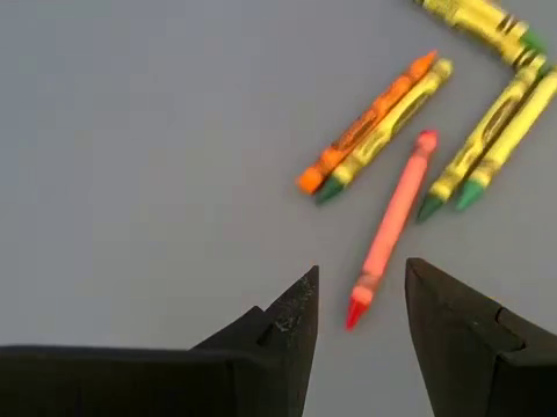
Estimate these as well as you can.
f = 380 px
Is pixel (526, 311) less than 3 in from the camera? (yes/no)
No.

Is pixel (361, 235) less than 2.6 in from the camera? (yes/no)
No.

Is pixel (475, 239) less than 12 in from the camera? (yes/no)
Yes.

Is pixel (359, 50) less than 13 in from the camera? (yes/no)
Yes.

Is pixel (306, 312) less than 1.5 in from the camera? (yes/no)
No.

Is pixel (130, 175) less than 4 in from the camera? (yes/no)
No.

